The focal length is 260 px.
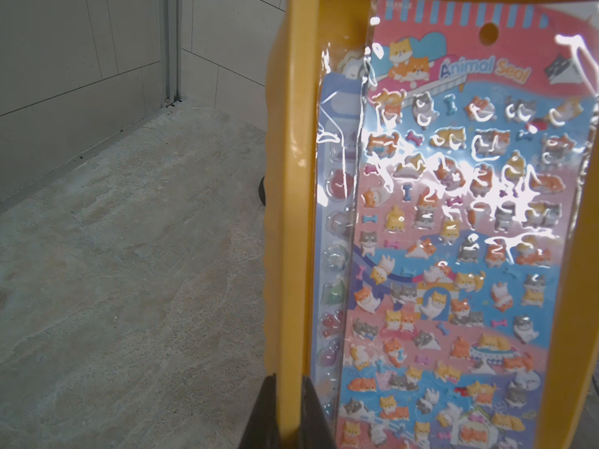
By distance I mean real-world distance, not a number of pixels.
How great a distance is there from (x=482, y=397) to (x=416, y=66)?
0.160 metres

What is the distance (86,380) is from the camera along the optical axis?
7.84 inches

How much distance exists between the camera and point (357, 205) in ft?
0.404

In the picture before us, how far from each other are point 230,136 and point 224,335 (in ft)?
1.180

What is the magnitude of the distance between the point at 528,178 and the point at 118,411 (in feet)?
0.975

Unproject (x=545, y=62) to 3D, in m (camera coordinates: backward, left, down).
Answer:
(-0.111, -0.100, -0.061)

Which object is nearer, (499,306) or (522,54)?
(522,54)

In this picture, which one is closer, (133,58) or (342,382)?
(342,382)

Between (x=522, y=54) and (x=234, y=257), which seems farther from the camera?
(x=234, y=257)

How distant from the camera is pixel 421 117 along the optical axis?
114 mm

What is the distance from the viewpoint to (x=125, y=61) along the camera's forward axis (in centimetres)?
43.5

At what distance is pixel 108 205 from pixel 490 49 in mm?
374

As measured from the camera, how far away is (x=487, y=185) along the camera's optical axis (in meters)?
0.119

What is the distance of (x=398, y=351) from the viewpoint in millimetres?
134

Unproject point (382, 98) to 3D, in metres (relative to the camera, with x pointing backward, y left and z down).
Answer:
(-0.114, -0.035, -0.050)

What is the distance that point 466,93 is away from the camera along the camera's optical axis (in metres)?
0.112

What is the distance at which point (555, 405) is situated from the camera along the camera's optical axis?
0.142 meters

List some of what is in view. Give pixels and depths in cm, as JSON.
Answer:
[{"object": "blue sheet", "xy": [333, 243], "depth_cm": 12.6}]
